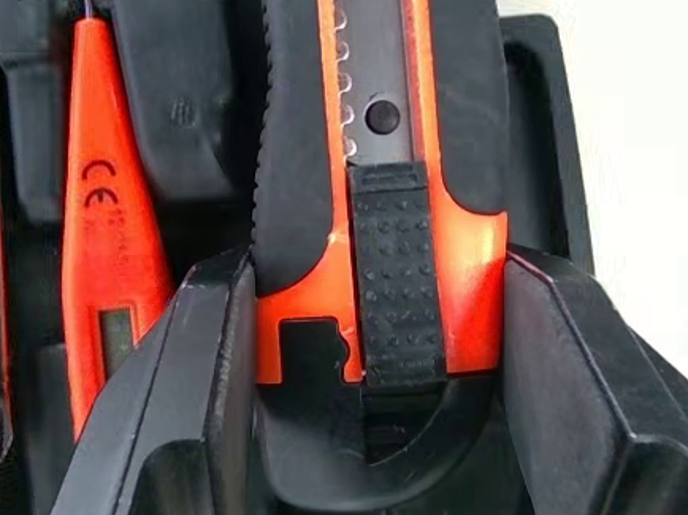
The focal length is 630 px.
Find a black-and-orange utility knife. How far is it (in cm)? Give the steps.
Location: (376, 87)
Edge pixels: (261, 157), (506, 158)
Size in pixels = √((506 - 261)² + (158 - 157)²) = 245 px
Physical size ≈ 3.4 cm
Depth = focal length · physical size / size in pixels = 630 · 3.4 / 245 = 8.7 cm
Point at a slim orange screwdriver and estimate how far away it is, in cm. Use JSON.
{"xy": [108, 197], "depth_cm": 10.4}
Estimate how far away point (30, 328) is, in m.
0.109
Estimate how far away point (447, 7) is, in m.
0.087
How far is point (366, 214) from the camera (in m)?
0.084
